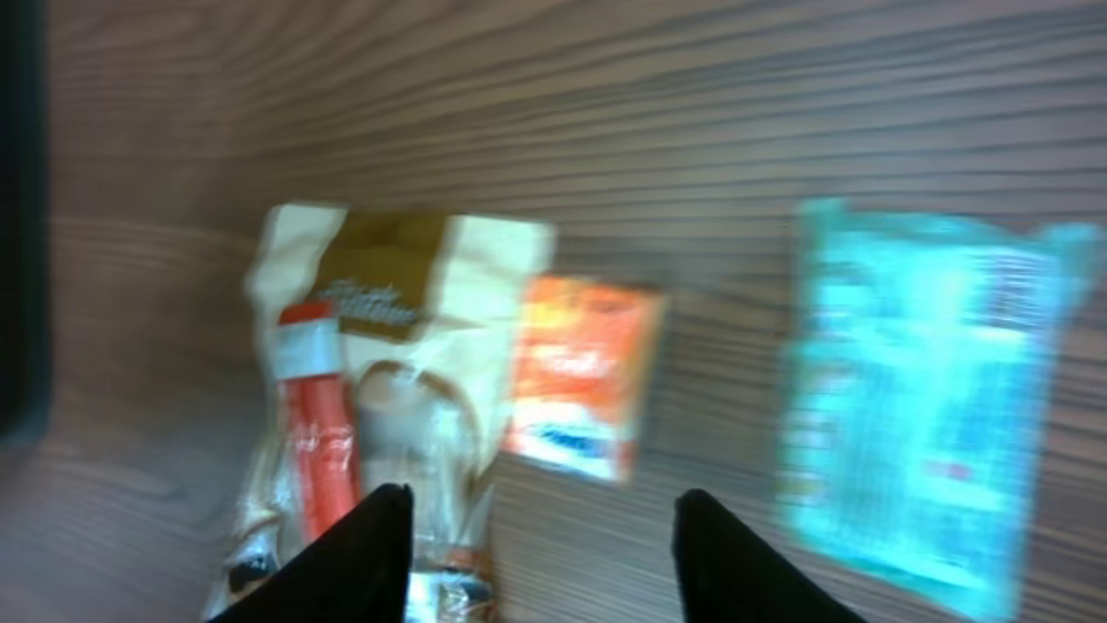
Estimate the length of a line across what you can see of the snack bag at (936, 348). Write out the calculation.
True size: about 12.2 cm
Endpoints: (911, 588), (951, 217)
Apparent size = sqrt((951 - 911)^2 + (588 - 217)^2) = 373 px
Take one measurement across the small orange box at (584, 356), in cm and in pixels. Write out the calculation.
True size: about 7.4 cm
Endpoints: (562, 468), (599, 285)
Apparent size = sqrt((599 - 562)^2 + (468 - 285)^2) = 187 px
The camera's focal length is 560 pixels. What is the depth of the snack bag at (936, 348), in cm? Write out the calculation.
Distance = focal length * true size / apparent size = 560 * 12.2 / 373 = 18.3 cm
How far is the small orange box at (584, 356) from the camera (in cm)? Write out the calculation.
Distance = focal length * true size / apparent size = 560 * 7.4 / 187 = 22.2 cm
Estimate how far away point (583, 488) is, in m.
0.248
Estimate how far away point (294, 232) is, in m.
0.290
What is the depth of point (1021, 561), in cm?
19.0
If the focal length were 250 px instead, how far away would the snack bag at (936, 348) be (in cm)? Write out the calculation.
Distance = focal length * true size / apparent size = 250 * 12.2 / 373 = 8.2 cm
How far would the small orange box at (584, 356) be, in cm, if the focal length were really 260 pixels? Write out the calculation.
Distance = focal length * true size / apparent size = 260 * 7.4 / 187 = 10.3 cm
